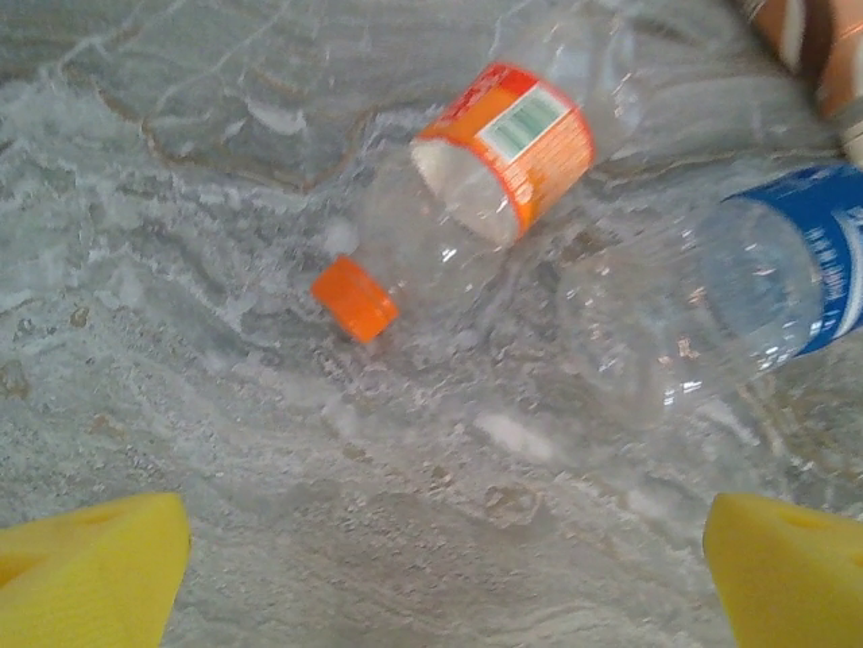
Suppose the green barcode at (519, 127) is to be moved into the blue label at (819, 199)'s column of the photo. Is the needed shift toward the right?
=> Yes.
Printed on a clear overhead transparency and flipped over, which side of the green barcode at (519, 127) would the blue label at (819, 199) show up on, right or left?
=> Left.
